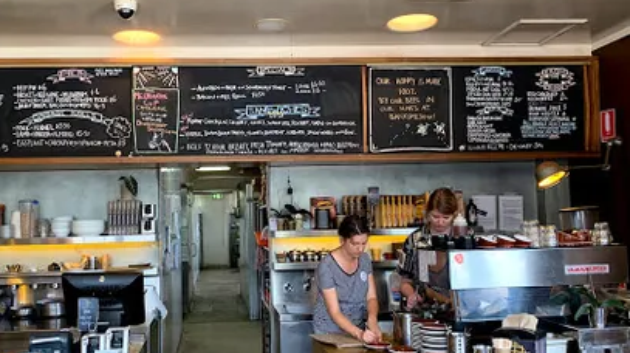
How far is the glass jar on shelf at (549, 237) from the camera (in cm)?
270.7
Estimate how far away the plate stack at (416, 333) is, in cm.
268.9
